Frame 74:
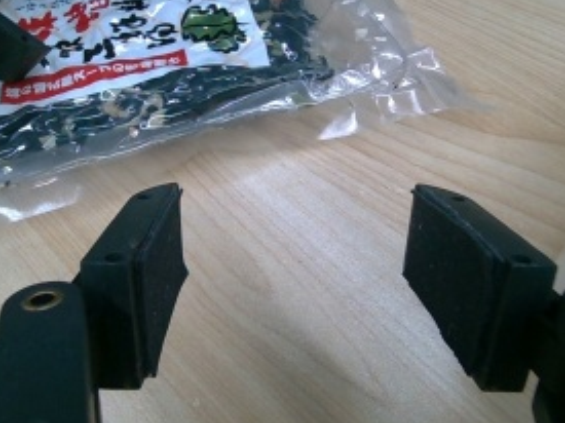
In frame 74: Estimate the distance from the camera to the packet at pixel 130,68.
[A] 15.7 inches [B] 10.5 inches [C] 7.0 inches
C
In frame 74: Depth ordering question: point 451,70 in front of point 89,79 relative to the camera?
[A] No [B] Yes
A
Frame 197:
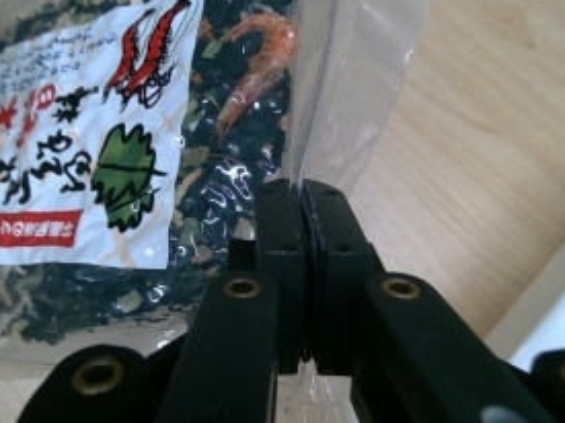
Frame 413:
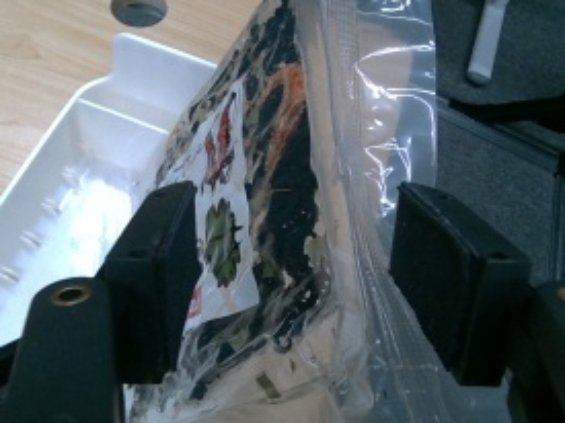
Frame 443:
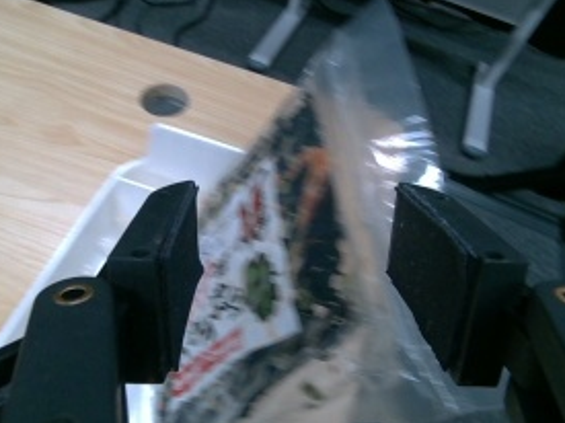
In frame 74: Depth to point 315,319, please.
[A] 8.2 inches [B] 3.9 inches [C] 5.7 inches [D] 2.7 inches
C
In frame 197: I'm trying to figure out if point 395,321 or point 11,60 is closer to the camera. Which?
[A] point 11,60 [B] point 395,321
B
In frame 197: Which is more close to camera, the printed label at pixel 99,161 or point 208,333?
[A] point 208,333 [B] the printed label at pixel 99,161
A
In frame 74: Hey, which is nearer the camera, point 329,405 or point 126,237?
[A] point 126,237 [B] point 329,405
A
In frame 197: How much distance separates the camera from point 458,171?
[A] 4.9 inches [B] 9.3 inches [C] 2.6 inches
B
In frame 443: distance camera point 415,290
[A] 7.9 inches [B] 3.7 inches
B
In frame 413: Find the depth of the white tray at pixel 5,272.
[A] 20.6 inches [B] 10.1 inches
B
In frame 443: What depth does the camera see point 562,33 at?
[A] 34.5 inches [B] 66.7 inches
B
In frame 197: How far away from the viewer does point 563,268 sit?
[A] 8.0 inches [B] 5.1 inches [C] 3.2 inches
A
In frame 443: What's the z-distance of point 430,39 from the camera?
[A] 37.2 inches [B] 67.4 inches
B
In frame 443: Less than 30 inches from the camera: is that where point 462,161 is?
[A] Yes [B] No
B
